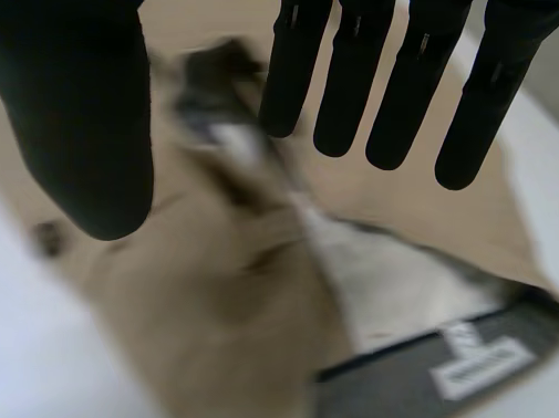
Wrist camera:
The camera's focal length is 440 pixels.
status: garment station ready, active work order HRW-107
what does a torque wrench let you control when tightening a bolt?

how much torque is applied

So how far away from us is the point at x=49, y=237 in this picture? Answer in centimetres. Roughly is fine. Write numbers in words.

Twenty-two centimetres

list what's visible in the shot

black gripper fingers, tan fabric, dark strip, white label, white surface

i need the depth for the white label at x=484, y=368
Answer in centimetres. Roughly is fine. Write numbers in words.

Twenty-five centimetres

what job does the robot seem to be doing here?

It seems to be handling a piece of clothing, maybe to fold or straighten it.

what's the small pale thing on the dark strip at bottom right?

It looks like a white label with blurry, unreadable print.

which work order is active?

The active work order is HRW-107.

